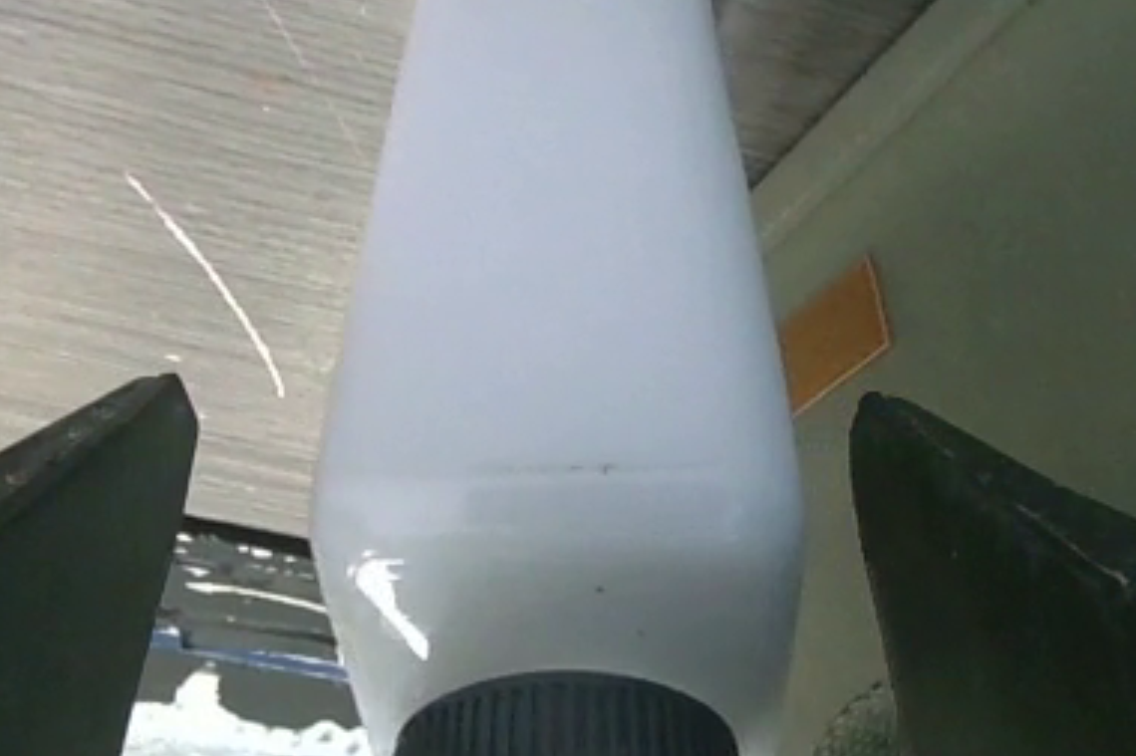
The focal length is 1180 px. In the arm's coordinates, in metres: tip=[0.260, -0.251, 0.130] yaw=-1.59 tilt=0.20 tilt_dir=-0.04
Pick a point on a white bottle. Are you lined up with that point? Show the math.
White bottle: at (557, 533)
Going straight down, the gripper lands at: (517, 409)
Offset right in the picture ~ 0.004 m
Offset up in the picture ~ 0.026 m, after correcting for the viewing angle (in raw pixels, the point is below the landing spot)
Picture right, in the arm's axes = (cos(yaw), sin(yaw)) = (cos(-1.59), sin(-1.59)) = (-0.019, -1.000)
Picture up, in the arm's axes = (-sin(yaw), cos(yaw)) = (1.000, -0.019)
Move = offset right * picture right + offset up * picture up = 0.004 * (-0.019, -1.000) + 0.026 * (1.000, -0.019) = (0.026, -0.004) m
Target = tip + move = (0.260, -0.251) + (0.026, -0.004) = (0.286, -0.255) m
Length of the move = sqrt(0.026**2 + (-0.004)**2) = 0.026 m
Lined up (within 0.02 m)? 0.026 >= 0.02, so no
